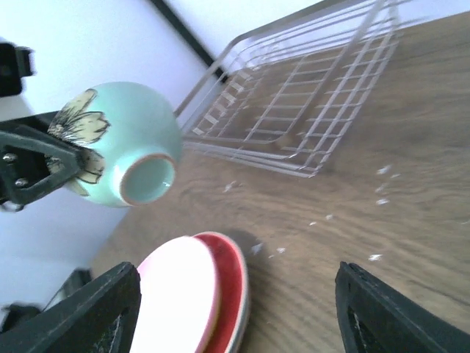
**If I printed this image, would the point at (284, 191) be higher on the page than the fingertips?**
yes

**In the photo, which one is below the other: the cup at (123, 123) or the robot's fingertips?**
the robot's fingertips

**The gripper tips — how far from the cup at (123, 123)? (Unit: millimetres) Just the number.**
167

